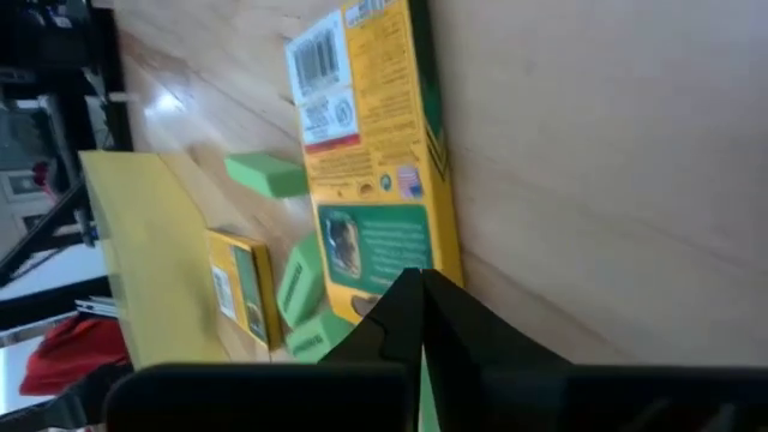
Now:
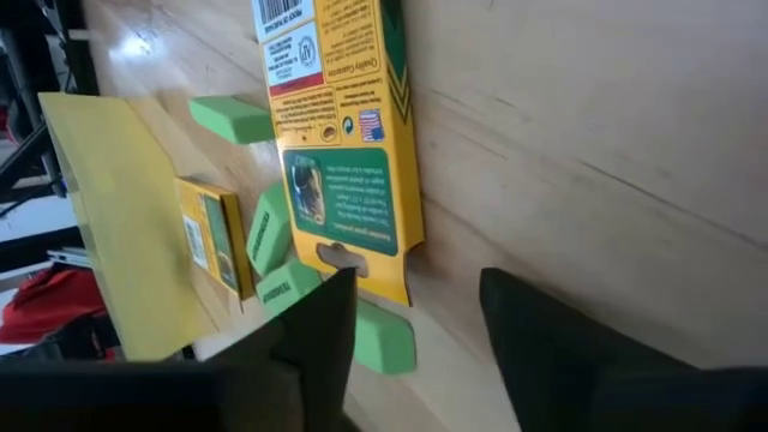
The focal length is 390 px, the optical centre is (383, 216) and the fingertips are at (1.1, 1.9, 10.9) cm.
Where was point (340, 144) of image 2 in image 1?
[377, 201]
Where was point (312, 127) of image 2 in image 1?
[348, 184]
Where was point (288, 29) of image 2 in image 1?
[325, 93]
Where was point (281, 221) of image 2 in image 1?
[314, 273]
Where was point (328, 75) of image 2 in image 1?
[365, 135]
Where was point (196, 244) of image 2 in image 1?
[224, 294]
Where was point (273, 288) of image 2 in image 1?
[303, 340]
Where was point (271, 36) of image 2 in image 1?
[308, 99]
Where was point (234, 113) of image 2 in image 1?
[269, 169]
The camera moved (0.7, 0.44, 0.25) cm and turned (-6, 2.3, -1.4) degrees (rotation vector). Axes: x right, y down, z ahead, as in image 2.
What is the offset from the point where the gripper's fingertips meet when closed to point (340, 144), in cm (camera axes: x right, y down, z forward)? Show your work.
Match in image 1: (377, 201)
Lens distortion: small
Corrected for the turn = (377, 201) rotated by (6, -2.3, 1.4) degrees = (362, 159)
Shift in x = 362 - 340 = 22 px
Pixels from centre = 362 - 383 = -21 px
Depth = (focal length * move right - pixels from centre * move ahead) / shift = (390 * 0.7 - (-21) * 0.25) / 22 = (273 - (-5.25)) / 22 = 278.25 / 22 = 12.6 cm
Right of the camera = (x - centre x) * depth / focal length = (340 - 383) * 12.6 / 390 = -1.4 cm
Down from the camera = (y - centre y) * depth / focal length = (144 - 216) * 12.6 / 390 = -2.3 cm
From the fingertips = (right, down, depth) - fingertips = (-1.4, -2.3, 12.6) - (1.1, 1.9, 10.9) = (-2.5, -4.2, 1.7) cm
If I closed now, would that point be between the fingertips? no
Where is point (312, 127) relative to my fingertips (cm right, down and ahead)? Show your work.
Match in image 1: (348, 184)
Lens distortion: small
Corrected for the turn = (348, 184) rotated by (6, -2.3, 1.4) degrees = (333, 141)
Shift in x = 333 - 312 = 21 px
Pixels from centre = 333 - 383 = -50 px
Depth = (focal length * move right - pixels from centre * move ahead) / shift = (390 * 0.7 - (-50) * 0.25) / 21 = (273 - (-12.5)) / 21 = 285.5 / 21 = 13.6 cm
Right of the camera = (x - centre x) * depth / focal length = (312 - 383) * 13.6 / 390 = -2.5 cm
Down from the camera = (y - centre y) * depth / focal length = (127 - 216) * 13.6 / 390 = -3.1 cm
From the fingertips = (right, down, depth) - fingertips = (-2.5, -3.1, 13.6) - (1.1, 1.9, 10.9) = (-3.6, -5.0, 2.7) cm
If I closed now, would that point be between the fingertips? no
